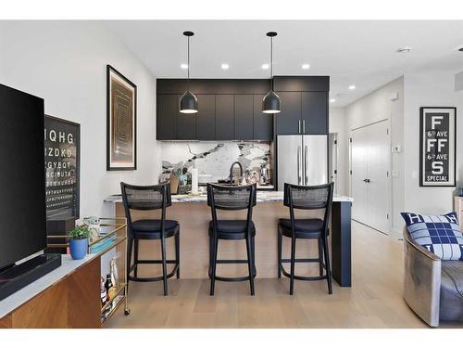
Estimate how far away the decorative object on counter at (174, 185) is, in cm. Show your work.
Edges: (174, 173), (174, 194)
Actual span: about 25.1 cm
Span in the image = 194 - 173 = 21 px
Focal length: about 330 px
Depth = focal length * actual span / span in the image = 330 * 25.1 / 21 = 394.4 cm
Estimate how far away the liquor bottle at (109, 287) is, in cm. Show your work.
Edges: (109, 274), (107, 300)
Actual span: about 20.5 cm
Span in the image = sqrt((109 - 107)^2 + (300 - 274)^2) = 26 px
Depth = focal length * actual span / span in the image = 330 * 20.5 / 26 = 260.2 cm
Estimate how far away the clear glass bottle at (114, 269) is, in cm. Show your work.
Edges: (113, 257), (114, 286)
Actual span: about 23.7 cm
Span in the image = sqrt((114 - 113)^2 + (286 - 257)^2) = 29 px
Depth = focal length * actual span / span in the image = 330 * 23.7 / 29 = 269.7 cm
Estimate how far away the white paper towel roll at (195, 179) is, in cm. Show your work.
Edges: (195, 168), (194, 194)
Actual span: about 30.5 cm
Span in the image = sqrt((195 - 194)^2 + (194 - 168)^2) = 26 px
Depth = focal length * actual span / span in the image = 330 * 30.5 / 26 = 387.1 cm
